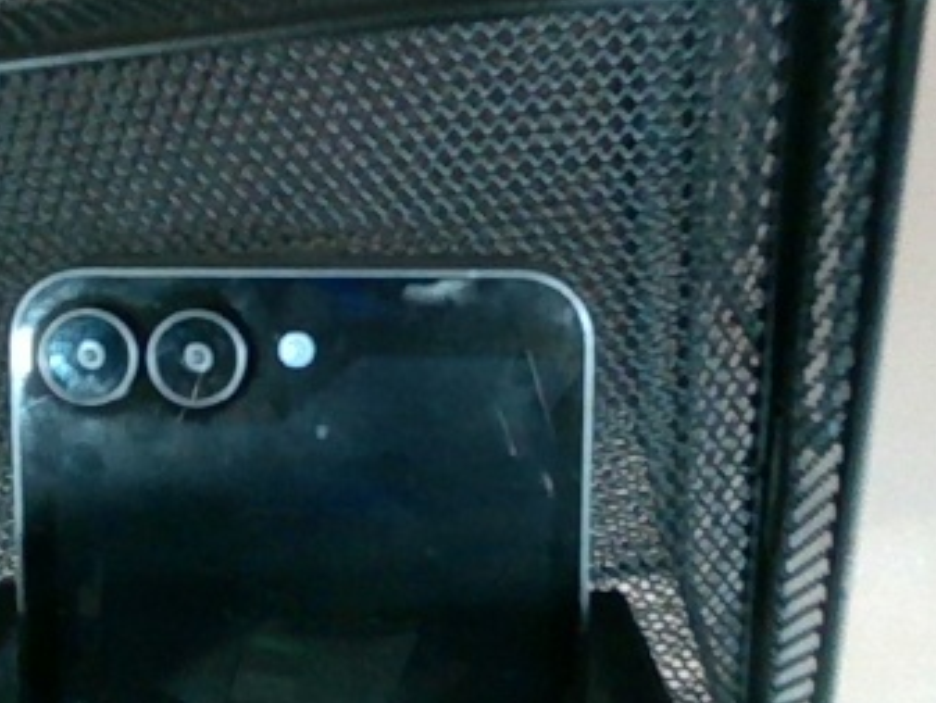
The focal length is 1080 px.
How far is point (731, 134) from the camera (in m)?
0.186
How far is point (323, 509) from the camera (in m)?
0.144
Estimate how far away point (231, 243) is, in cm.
30.9
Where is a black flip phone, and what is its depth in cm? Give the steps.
Pixel: (301, 482)
Edges: (20, 577), (584, 577)
Size in pixels = 584 - 20 = 564 px
True size ≈ 7.5 cm
Depth = focal length * true size / size in pixels = 1080 * 7.5 / 564 = 14.4 cm
